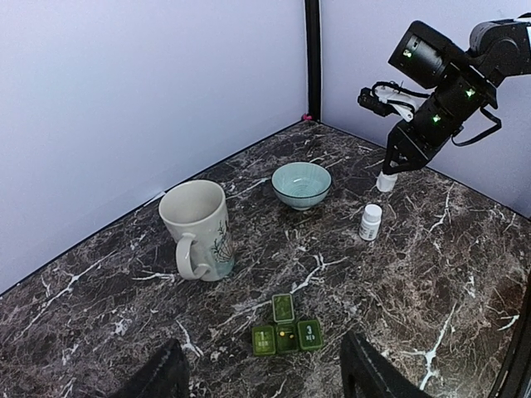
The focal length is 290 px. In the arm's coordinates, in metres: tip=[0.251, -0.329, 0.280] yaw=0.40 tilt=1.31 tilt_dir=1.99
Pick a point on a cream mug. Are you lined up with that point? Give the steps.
Cream mug: pixel (192, 211)
Going straight down, the gripper lands: below the image
Error right in the image ≈ -0.113 m
Error up in the image ≈ 0.275 m
Image right, in the arm's axes = (cos(yaw), sin(yaw)) = (cos(0.40), sin(0.40)) = (0.921, 0.389)
Image up, in the arm's axes = (-sin(yaw), cos(yaw)) = (-0.389, 0.921)
Move = error right × image right + error up × image up = -0.113 × (0.921, 0.389) + 0.275 × (-0.389, 0.921) = (-0.211, 0.209) m
Target = tip + move = (0.251, -0.329) + (-0.211, 0.209) = (0.040, -0.120) m
Distance to move = √((-0.211)² + 0.209²) = 0.297 m
Lined up (within 0.02 m)? 0.297 ≥ 0.02, so no
